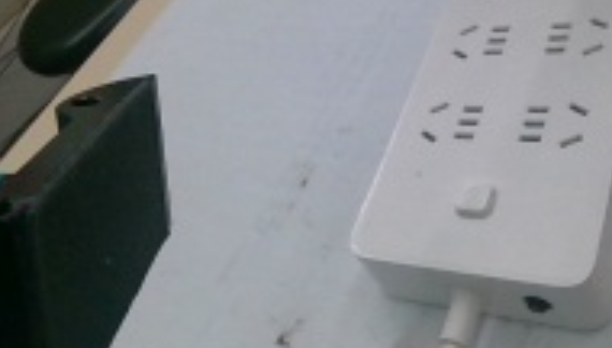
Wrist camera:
**Question:** In three-dimensional space, how far apart are the point at 301,175 and the strip located at 533,95, in inches?
**Answer:** 4.7 in

**Question:** The point at 181,159: less than 6.4 in from camera? Yes or no?
**Answer:** no

**Question:** Compare the depth of the point at 40,233 and the strip located at 533,95; which is closer to the camera?
**Answer:** the point at 40,233

**Question:** Distance of the point at 301,175 from the lens, in inches?
**Answer:** 13.0 in

**Question:** farther from camera: the point at 372,98 than the point at 210,8? Yes or no?
**Answer:** no

